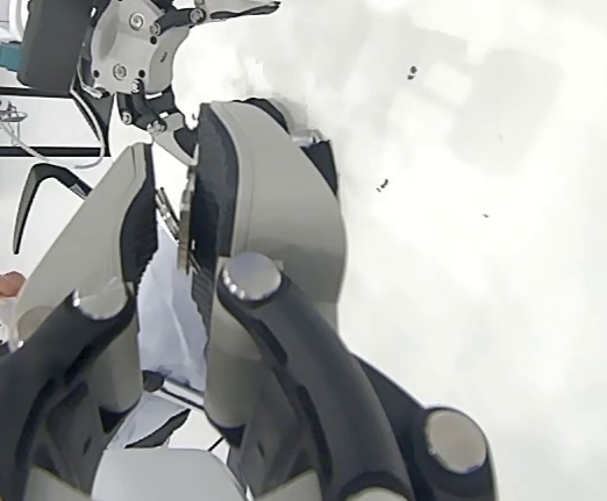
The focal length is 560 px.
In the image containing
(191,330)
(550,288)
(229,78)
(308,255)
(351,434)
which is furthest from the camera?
(191,330)

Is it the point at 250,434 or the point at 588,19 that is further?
the point at 588,19

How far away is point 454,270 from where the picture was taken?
389mm

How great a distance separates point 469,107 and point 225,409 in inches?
12.18

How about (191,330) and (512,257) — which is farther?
(191,330)

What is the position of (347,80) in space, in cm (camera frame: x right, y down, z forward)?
(3.3, -13.2, 43.5)

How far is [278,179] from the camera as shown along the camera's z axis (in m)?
0.100

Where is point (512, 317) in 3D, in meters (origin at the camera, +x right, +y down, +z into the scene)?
(0.120, 0.039, 0.364)

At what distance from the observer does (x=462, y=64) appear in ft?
1.186

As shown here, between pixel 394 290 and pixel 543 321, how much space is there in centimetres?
10.6

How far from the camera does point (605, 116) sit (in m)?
0.307

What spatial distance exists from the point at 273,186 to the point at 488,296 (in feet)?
0.984

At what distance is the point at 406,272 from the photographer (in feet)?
1.369

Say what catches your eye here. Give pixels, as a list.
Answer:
- thin flat blade (188,229)

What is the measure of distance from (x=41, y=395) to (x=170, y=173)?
24.13 inches

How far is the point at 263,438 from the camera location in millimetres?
93

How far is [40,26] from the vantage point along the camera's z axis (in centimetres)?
26.2

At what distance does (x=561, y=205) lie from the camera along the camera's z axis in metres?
0.332
